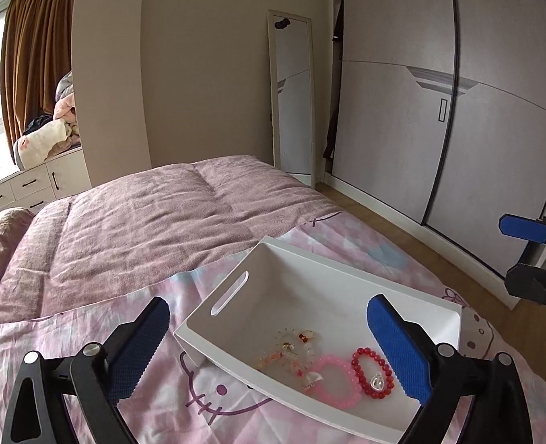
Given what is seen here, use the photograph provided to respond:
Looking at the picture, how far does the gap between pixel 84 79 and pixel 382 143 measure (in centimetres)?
184.4

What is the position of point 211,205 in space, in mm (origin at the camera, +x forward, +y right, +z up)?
(614, -157, 41)

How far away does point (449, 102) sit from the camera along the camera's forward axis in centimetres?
102.0

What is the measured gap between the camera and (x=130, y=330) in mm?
75

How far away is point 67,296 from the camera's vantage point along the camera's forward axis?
0.332 metres

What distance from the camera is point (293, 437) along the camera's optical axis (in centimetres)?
20.4

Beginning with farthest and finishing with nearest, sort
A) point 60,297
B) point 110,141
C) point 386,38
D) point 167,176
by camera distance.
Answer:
point 386,38, point 110,141, point 167,176, point 60,297

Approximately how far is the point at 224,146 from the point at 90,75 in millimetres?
968

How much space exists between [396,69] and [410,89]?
17.2 cm

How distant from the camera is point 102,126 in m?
0.997

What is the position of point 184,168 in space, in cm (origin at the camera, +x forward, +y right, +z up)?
(84.0, -31.7, 19.6)

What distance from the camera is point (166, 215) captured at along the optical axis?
0.572m

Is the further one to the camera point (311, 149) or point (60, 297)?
point (311, 149)

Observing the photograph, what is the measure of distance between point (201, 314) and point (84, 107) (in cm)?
128.5

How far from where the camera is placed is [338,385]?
257mm

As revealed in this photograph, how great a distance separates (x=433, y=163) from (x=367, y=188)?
59.9 cm

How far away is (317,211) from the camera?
0.557m

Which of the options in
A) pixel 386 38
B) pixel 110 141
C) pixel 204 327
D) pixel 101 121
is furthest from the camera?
pixel 386 38

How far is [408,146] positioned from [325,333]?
1.451 meters

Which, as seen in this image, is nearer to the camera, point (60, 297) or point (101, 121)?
point (60, 297)

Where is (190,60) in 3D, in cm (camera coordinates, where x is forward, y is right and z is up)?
(115.5, -46.6, 94.4)

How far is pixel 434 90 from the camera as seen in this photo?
106.6 cm
